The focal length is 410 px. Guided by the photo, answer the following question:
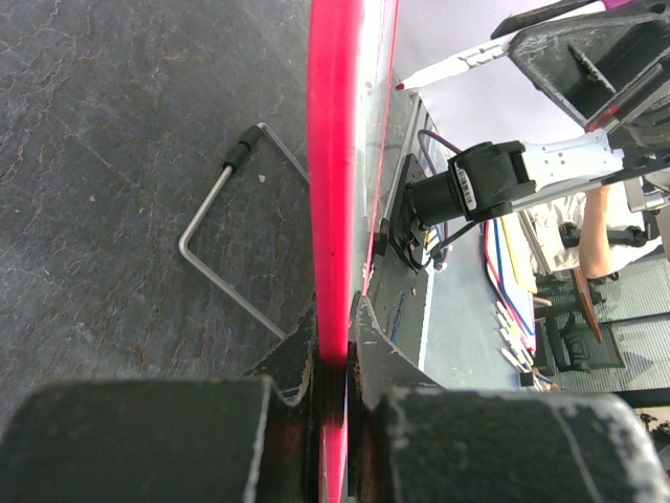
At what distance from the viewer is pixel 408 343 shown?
0.45 metres

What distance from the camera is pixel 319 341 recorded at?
9.1 centimetres

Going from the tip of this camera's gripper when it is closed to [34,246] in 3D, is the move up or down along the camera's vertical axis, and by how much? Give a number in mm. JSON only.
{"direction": "up", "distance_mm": 22}

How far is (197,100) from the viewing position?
0.943ft

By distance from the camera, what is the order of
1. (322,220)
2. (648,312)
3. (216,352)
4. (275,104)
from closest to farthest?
1. (322,220)
2. (216,352)
3. (275,104)
4. (648,312)

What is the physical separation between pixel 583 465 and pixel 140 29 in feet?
1.04

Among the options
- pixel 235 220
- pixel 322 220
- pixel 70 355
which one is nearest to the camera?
pixel 322 220

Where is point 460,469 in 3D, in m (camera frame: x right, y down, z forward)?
(0.009, 0.017, 0.031)

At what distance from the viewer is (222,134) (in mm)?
298

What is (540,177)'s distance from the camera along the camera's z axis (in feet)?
1.58

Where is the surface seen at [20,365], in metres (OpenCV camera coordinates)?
(-0.130, 0.046, 0.165)

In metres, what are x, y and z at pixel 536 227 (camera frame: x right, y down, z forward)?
(0.701, -0.088, 1.470)

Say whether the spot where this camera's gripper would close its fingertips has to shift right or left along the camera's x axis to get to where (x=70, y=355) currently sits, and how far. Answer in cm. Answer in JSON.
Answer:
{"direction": "left", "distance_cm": 11.8}

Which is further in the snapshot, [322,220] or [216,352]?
[216,352]

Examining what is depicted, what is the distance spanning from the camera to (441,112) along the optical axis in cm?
78.8

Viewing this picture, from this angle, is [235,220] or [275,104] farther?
[275,104]

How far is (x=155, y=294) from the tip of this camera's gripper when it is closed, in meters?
0.12

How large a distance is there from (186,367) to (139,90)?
0.17m

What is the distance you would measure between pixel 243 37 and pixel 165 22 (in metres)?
0.09

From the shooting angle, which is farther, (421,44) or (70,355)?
(421,44)

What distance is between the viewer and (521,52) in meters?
0.22

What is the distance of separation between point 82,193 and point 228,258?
9.4 cm

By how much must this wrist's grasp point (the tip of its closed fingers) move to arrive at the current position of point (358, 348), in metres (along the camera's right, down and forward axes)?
(0.006, 0.003, -0.054)

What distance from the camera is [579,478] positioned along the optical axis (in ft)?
0.10

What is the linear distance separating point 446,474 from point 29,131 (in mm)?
235

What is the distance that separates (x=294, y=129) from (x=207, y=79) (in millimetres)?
97

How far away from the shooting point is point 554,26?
217mm
